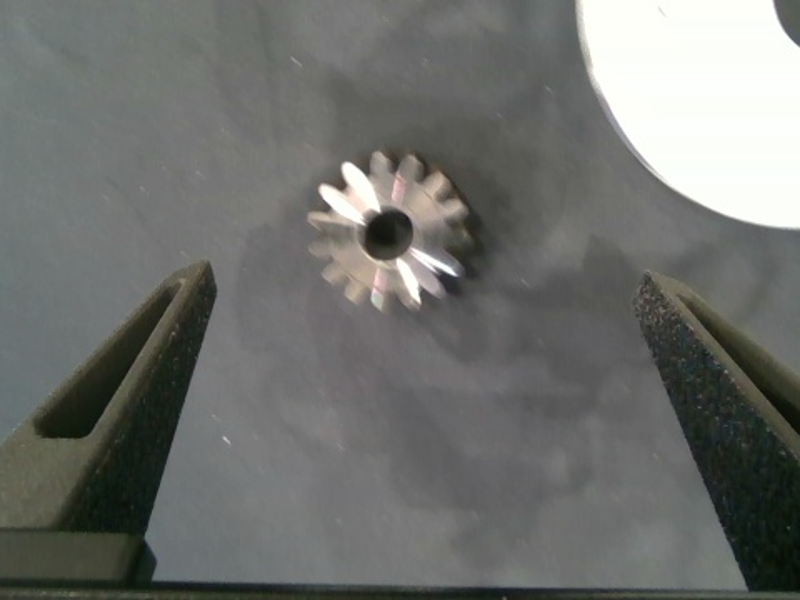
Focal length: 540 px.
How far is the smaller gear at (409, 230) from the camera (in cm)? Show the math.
Physical span ≈ 4.0 cm
Opposite edges: (319, 230), (465, 230)
Apparent span = 465 − 319 = 146 px
Distance from the camera = focal length × physical span ÷ apparent span = 540 × 4.0 ÷ 146 = 14.8 cm
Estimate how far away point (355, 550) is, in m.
0.217
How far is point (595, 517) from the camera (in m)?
0.206
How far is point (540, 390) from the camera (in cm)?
18.9
